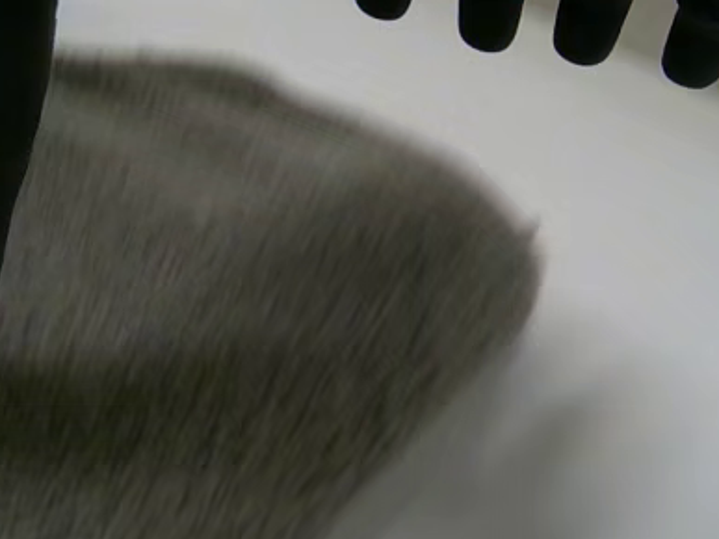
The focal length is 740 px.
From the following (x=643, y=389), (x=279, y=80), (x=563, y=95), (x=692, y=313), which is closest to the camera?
(x=643, y=389)

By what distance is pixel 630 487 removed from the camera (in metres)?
0.22

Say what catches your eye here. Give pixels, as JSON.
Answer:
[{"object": "towel", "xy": [138, 465]}]

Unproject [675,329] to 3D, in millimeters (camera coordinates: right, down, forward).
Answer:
(131, 25, 303)

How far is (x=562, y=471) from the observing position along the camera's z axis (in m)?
0.22

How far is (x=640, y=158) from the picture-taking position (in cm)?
48.1

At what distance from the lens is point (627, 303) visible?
1.025 ft

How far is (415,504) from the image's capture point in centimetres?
20.5

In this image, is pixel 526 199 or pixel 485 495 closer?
pixel 485 495

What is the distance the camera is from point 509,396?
0.25m

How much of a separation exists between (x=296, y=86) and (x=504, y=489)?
31.1 cm

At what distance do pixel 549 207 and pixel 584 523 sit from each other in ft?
0.68

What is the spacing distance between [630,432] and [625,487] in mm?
27

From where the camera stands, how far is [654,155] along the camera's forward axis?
497 millimetres

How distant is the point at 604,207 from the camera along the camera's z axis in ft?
1.30

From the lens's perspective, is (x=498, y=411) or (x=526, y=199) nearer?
(x=498, y=411)

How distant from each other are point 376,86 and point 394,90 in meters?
0.01

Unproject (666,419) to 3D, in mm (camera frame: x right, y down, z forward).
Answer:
(107, 52, 252)
